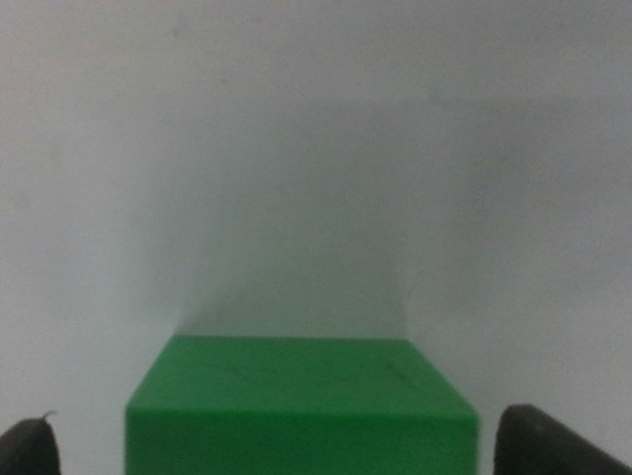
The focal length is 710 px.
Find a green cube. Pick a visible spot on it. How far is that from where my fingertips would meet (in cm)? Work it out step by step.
Where the fingertips would meet: pixel (275, 470), depth ≈ 11.9 cm
Green cube: pixel (300, 460), depth ≈ 10.9 cm
Ahead = object depth - fingertip depth = 10.9 - 11.9 = -1.0 cm
Right of the fingertips ≈ 0.3 cm
Down from the fingertips ≈ -0.4 cm
Distance = √(ahead² + right² + down²) = √((-1.0)² + 0.3² + (-0.4)²) = 1.1 cm
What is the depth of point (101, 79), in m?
0.156
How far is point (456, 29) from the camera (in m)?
0.156
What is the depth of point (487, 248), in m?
0.160
